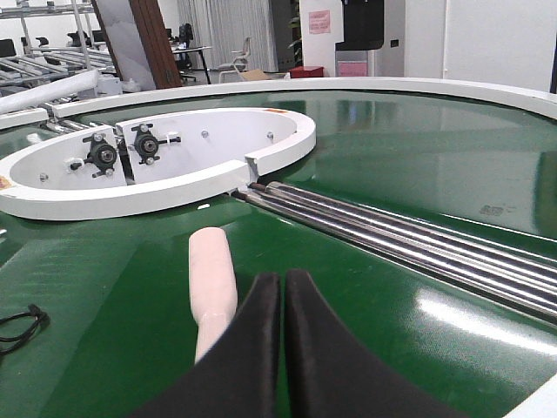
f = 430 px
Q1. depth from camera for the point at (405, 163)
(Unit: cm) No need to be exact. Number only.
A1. 75

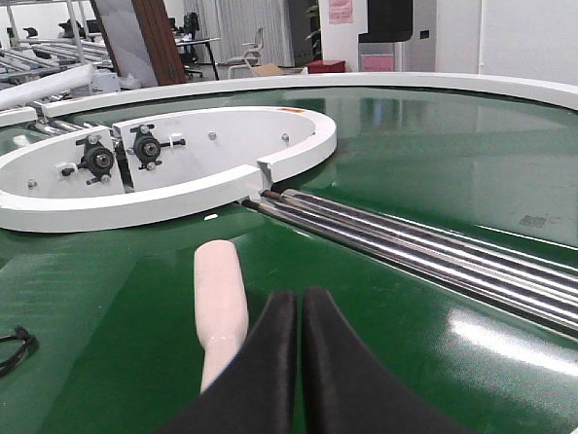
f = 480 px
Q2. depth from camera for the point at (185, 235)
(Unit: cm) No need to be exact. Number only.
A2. 60

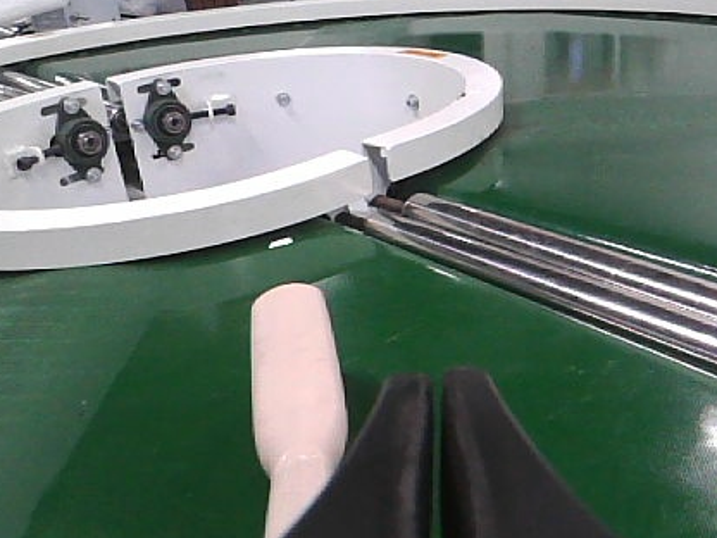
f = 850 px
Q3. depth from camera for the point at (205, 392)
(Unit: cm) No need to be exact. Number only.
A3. 48

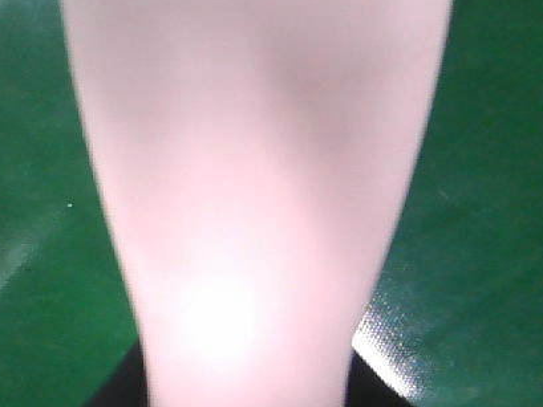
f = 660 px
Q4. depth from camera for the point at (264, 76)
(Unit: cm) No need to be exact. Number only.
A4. 7

